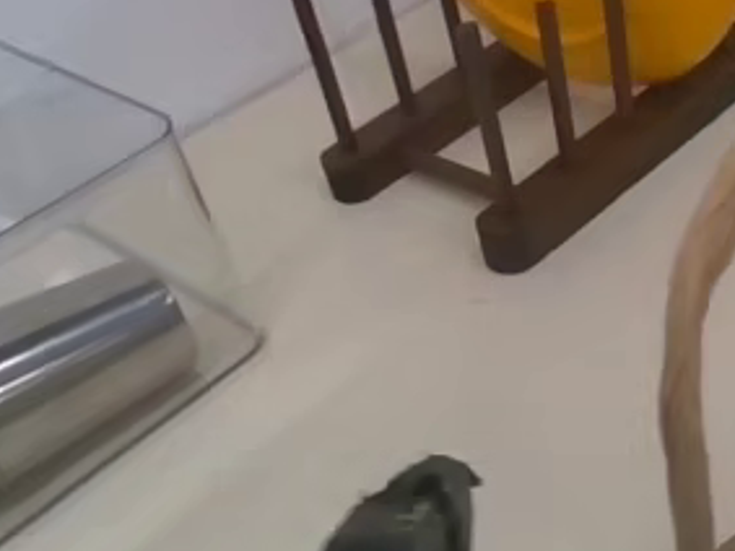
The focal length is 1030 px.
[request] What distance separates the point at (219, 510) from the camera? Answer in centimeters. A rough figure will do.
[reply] 35 cm from the camera.
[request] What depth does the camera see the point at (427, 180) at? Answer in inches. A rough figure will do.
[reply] It's 19 in away.
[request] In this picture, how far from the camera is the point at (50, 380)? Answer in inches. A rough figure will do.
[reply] I'd say 14 in.
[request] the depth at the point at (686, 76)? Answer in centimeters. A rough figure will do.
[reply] It's about 44 cm away.
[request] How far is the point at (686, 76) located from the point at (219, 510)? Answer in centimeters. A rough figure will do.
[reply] About 27 cm apart.
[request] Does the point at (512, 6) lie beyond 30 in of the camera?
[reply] No
